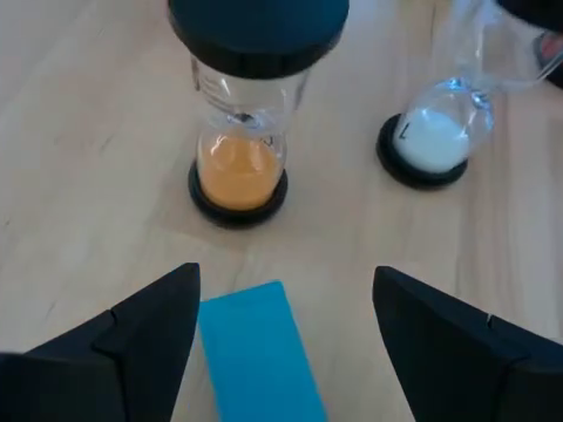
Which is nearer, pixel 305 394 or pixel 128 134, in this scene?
pixel 305 394

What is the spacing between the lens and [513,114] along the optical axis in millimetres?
232

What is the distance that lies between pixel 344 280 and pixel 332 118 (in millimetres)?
91

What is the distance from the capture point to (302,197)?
18.5 cm

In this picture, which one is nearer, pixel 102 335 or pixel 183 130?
pixel 102 335

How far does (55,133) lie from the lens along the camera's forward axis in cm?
18.2

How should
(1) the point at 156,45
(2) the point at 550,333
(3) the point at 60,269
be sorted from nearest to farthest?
(3) the point at 60,269 < (2) the point at 550,333 < (1) the point at 156,45

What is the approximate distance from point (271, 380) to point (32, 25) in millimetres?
236

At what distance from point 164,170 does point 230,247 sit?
5.1cm

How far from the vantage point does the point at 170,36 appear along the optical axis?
0.730ft

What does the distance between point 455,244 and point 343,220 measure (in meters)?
0.055

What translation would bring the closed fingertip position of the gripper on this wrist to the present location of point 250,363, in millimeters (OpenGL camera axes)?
(-12, -34, -23)

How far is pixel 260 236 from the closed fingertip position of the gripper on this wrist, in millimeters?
65

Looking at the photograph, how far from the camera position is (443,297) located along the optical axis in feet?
0.283

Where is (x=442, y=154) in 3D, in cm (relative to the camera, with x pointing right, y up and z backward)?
(7.6, 2.7, -18.6)

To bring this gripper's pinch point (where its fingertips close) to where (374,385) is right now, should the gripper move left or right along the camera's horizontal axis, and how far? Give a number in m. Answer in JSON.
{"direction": "right", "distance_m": 0.036}

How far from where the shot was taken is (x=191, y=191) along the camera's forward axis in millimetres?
174

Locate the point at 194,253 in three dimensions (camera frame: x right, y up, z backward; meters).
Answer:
(-0.039, -0.019, -0.164)

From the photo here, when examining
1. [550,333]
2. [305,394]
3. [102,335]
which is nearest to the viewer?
[102,335]

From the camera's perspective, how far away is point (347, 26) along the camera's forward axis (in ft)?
0.816

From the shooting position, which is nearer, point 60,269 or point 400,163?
point 60,269

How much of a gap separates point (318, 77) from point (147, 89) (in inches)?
3.84

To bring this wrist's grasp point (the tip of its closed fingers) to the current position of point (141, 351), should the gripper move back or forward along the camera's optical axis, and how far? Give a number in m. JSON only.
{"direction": "back", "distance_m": 0.045}

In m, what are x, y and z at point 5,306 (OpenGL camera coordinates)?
(-0.111, -0.039, -0.142)

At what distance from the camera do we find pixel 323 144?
202mm

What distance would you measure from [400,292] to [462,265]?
4.20 inches

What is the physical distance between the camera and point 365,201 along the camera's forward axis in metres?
0.190
